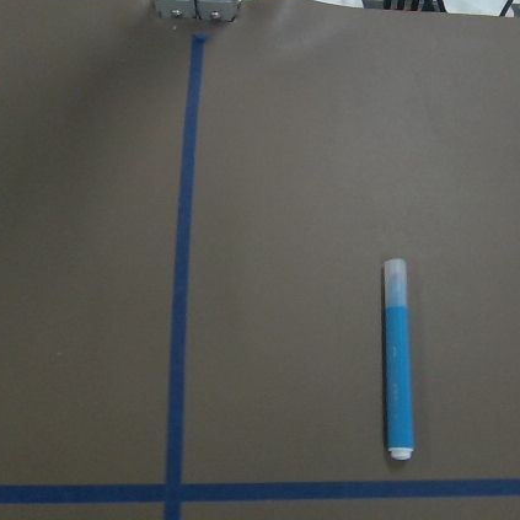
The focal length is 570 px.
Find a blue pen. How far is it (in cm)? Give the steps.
Pixel: (395, 271)
Edge pixels: (392, 260), (401, 459)
Apparent span = sqrt((401 - 392)^2 + (459 - 260)^2) = 199 px
Actual span: about 13.5 cm
Depth = focal length * actual span / apparent span = 570 * 13.5 / 199 = 38.7 cm
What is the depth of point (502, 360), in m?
0.402
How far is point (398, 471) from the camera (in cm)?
37.4
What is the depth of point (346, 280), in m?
0.419
